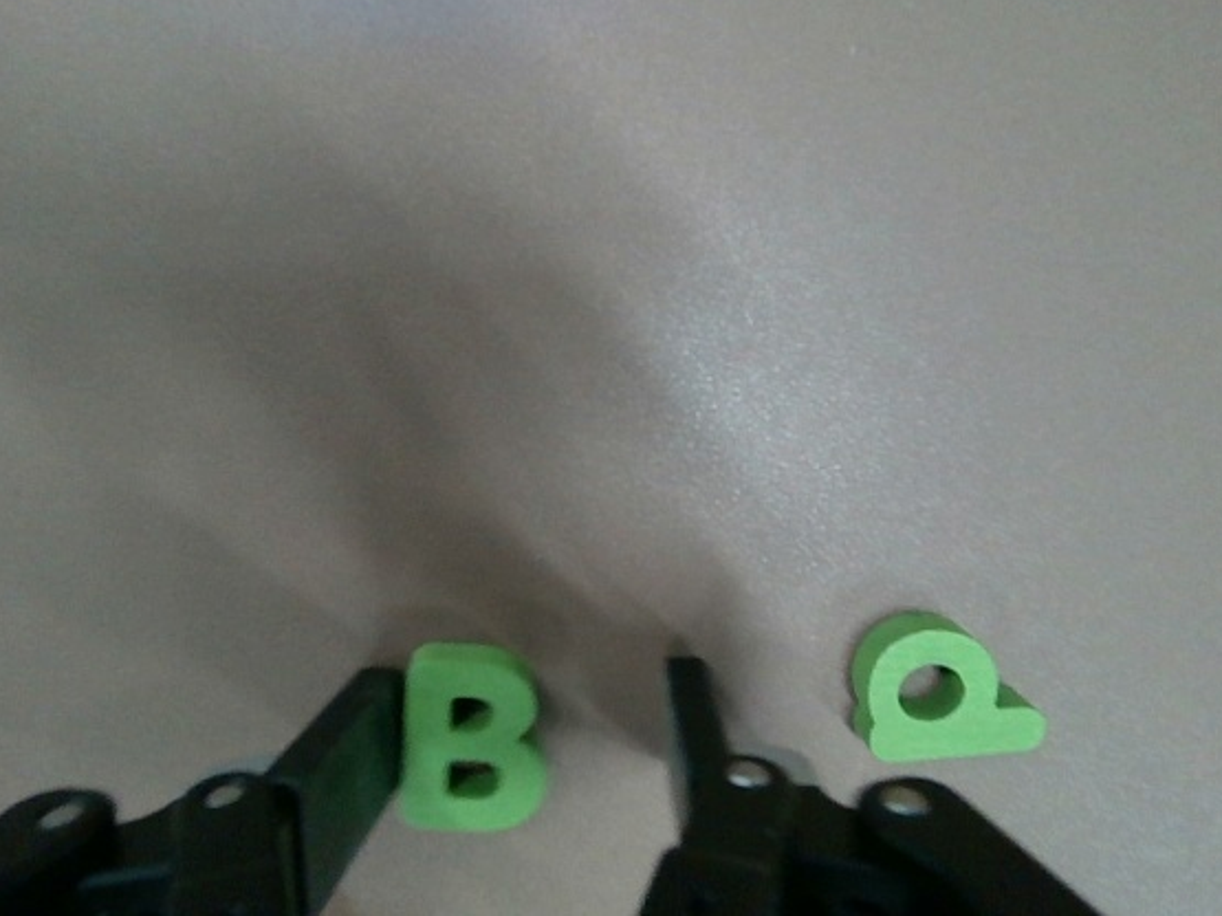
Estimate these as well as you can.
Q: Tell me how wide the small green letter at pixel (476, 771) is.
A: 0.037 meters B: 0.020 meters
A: B
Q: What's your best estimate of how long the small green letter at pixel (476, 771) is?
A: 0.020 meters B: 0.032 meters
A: B
